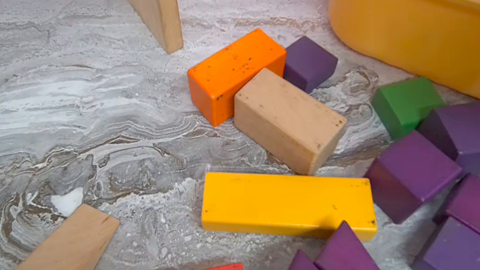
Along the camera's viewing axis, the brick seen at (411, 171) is 0.171 m out.
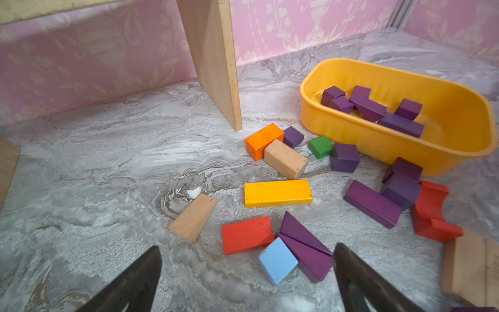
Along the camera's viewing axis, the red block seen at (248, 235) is 0.208 m out.
